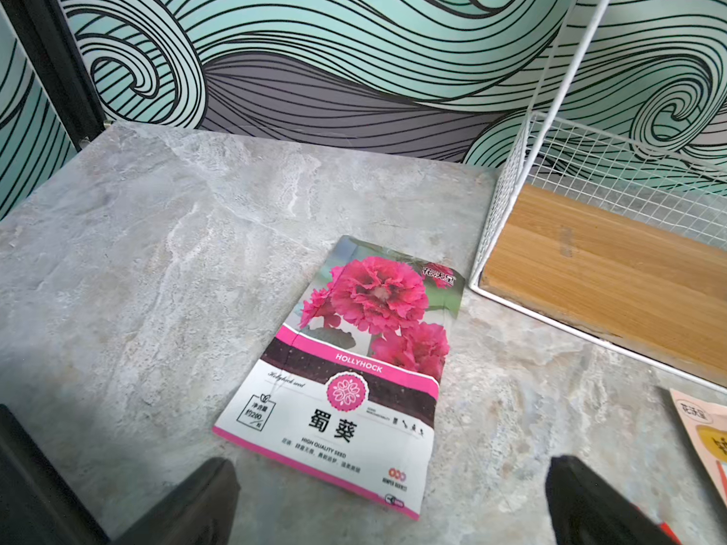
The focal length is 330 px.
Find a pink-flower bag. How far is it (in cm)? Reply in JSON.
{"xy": [331, 408], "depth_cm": 18.6}
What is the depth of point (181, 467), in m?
0.156
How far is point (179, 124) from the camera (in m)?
0.395
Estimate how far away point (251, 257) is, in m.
0.252
